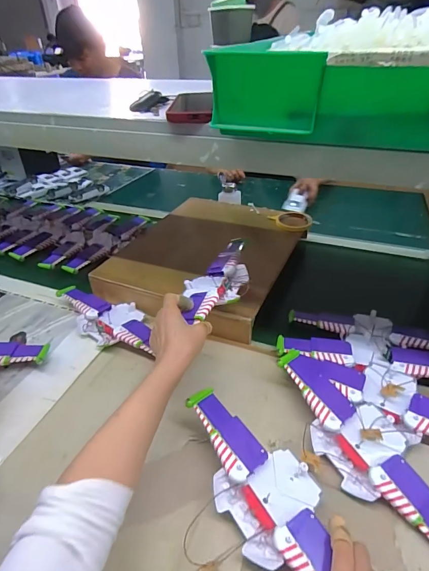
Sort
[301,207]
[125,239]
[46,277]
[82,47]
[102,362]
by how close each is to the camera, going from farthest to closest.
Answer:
[82,47]
[301,207]
[125,239]
[46,277]
[102,362]

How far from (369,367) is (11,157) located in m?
1.44

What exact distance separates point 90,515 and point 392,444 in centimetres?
36.9

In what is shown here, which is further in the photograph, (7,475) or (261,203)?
(261,203)

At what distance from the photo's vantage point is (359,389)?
0.51m

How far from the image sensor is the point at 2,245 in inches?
36.75

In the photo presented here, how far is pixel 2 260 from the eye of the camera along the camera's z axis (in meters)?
0.90

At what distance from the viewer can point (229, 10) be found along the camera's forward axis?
55.4 cm

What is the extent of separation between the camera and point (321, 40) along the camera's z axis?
1.447 ft

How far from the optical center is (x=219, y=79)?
0.38m

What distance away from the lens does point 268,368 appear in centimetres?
59.7

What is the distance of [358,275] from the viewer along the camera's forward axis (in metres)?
0.97

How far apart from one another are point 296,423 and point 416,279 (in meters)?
0.62

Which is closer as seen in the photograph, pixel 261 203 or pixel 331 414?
pixel 331 414

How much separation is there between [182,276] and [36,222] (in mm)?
556

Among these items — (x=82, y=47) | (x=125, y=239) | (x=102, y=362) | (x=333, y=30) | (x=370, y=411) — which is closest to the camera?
(x=333, y=30)

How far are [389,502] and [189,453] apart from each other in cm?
24.2

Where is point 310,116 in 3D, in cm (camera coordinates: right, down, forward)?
(9.6, -17.0, 35.9)

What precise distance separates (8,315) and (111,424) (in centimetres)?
46.7

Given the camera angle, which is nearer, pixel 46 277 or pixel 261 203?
pixel 46 277

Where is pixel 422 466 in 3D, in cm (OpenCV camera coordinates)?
(26.3, 23.0, 45.2)

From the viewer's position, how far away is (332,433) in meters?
0.47

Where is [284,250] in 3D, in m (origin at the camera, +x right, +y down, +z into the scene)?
(0.151, -0.077, 0.777)
